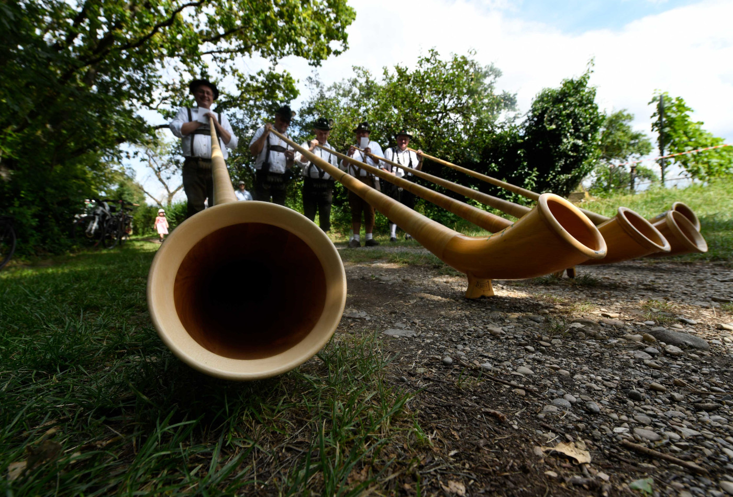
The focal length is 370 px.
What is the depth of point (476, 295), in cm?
237.2
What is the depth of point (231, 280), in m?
1.626
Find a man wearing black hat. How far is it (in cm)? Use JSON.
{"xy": [201, 143], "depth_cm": 384.7}
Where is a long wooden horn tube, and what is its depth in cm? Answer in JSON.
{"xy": [499, 249], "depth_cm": 135.9}
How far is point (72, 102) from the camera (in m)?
4.126
